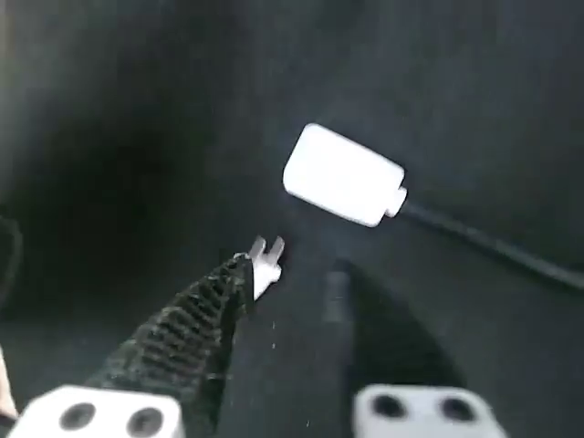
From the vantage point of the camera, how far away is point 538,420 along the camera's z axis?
22.1 centimetres

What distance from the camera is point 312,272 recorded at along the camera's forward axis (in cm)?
20.9

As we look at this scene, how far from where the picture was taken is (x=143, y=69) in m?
0.19

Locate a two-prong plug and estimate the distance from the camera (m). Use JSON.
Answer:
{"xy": [265, 260], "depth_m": 0.206}

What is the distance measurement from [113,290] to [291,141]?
11.8 cm

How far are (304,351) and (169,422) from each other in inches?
6.14

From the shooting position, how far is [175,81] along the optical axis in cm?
19.3

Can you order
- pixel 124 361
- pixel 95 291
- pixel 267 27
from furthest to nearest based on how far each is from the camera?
pixel 95 291, pixel 267 27, pixel 124 361

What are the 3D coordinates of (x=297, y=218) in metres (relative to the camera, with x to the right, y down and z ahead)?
(0.005, 0.003, 0.204)

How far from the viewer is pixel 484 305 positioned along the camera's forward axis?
0.21 m

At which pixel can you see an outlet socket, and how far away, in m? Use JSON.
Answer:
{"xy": [342, 176], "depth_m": 0.180}

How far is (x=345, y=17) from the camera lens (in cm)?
18.4

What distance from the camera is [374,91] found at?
191 mm

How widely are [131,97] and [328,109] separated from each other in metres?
0.09

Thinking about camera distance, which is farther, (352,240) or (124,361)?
(352,240)

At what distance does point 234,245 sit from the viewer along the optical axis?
0.679 feet

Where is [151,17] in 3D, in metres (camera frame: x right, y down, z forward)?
(-0.061, -0.088, 0.187)

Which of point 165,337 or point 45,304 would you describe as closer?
point 165,337

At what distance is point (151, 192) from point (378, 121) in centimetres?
11.4
